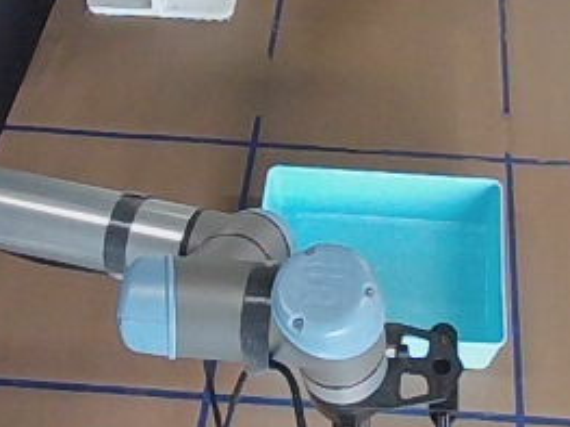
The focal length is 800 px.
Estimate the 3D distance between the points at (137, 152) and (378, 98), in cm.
39.1
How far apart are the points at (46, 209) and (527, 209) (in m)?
0.711
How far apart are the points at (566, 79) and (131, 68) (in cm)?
73.2
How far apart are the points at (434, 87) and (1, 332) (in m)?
0.744
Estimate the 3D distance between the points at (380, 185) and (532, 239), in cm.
23.8
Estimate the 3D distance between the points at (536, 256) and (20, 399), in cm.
71.5
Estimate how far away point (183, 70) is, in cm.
134.5
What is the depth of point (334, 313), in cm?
53.9
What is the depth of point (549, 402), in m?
1.021
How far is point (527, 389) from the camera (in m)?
1.030
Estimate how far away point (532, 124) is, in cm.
127.7
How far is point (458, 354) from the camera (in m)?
0.676
